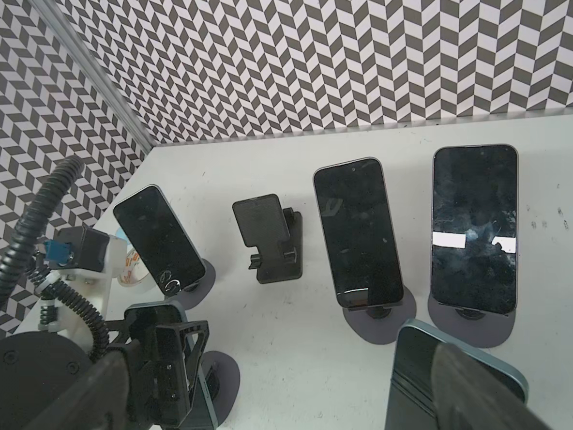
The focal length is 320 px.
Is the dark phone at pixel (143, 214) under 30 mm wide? No
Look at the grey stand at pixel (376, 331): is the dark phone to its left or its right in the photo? Left
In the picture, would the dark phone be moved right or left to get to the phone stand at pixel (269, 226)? Right
